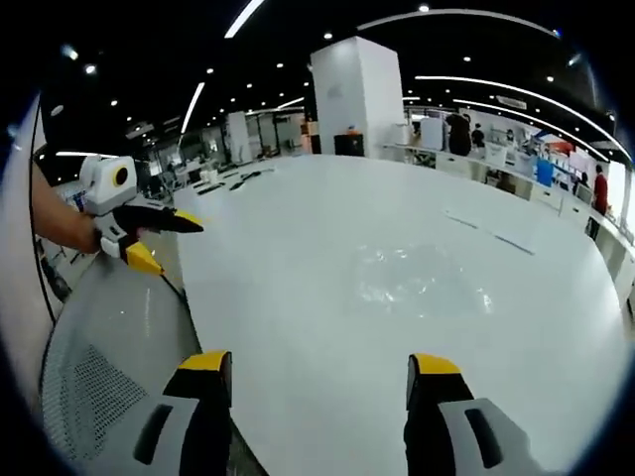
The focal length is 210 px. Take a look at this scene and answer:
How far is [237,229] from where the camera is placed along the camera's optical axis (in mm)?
500

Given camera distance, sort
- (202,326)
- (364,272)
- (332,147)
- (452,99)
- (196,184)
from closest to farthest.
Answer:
(202,326), (364,272), (196,184), (332,147), (452,99)

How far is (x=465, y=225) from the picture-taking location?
0.41 meters

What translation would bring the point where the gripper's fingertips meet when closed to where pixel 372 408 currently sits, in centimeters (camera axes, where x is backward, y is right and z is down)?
(-2.4, 3.9, 8.6)

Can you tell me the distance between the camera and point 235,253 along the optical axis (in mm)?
404

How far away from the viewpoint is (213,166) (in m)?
4.76

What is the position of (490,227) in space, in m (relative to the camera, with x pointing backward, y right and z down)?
(-0.399, 0.439, -0.071)

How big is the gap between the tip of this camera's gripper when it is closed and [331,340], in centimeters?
10.5

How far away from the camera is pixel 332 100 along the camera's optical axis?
2.62m

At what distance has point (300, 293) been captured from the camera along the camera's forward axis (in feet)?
0.97

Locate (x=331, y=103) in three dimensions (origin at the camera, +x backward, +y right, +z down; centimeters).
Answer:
(-266.5, 21.0, -238.6)

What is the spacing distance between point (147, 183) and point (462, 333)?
6.79m

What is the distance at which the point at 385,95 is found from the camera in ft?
7.86

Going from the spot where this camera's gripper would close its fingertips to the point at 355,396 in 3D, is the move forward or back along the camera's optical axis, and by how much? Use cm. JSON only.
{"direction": "forward", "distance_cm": 3.7}

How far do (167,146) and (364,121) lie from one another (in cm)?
593.5

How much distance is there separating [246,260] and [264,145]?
6588 mm

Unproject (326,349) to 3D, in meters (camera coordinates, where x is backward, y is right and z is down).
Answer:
(-0.214, 0.009, 0.104)

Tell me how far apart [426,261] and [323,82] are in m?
3.58

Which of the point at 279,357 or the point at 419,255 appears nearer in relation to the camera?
the point at 279,357

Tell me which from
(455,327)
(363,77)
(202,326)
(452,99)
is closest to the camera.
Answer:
(455,327)

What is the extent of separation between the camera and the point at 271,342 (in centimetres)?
22.6

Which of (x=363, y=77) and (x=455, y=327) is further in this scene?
(x=363, y=77)

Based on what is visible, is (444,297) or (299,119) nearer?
(444,297)

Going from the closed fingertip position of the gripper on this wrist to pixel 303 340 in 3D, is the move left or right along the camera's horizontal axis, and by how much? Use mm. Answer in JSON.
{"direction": "left", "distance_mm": 29}

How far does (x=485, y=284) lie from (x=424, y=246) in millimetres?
140

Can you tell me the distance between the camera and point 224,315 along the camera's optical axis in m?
0.27

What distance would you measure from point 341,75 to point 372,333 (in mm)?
3437
